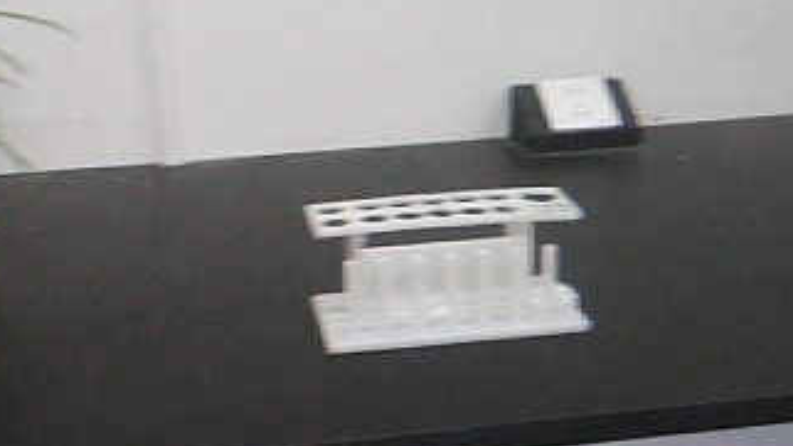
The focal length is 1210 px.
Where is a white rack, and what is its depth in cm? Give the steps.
Position in the image: (446, 289)
Endpoints: (441, 192), (453, 342)
Span in pixels = sqrt((453 - 441)^2 + (342 - 192)^2) = 150 px
Actual span: about 12.9 cm
Distance from the camera = focal length * actual span / span in pixels = 1210 * 12.9 / 150 = 104.1 cm
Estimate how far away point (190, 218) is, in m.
1.284
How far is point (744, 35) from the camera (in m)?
1.560
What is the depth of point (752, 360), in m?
0.929
